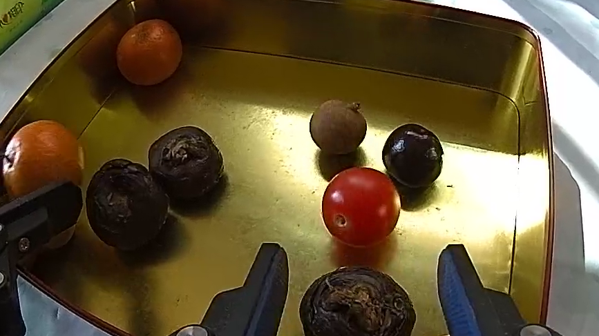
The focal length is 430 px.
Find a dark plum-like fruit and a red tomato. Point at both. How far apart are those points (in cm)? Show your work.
Dark plum-like fruit: pixel (413, 154), depth: about 17.6 cm
Red tomato: pixel (361, 206), depth: about 15.3 cm
Offset in the image plane: about 2.8 cm
Depth offset = 17.6 - 15.3 = 2.3 cm
Straight-line distance = sqrt(offset in the image plane^2 + depth offset^2) = sqrt(2.8^2 + 2.3^2) = 3.6 cm
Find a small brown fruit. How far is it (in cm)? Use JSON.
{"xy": [338, 127], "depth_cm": 18.7}
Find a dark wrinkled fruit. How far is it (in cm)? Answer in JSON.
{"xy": [358, 323], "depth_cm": 12.5}
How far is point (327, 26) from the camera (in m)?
0.223
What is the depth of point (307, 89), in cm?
23.0
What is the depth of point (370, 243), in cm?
16.0
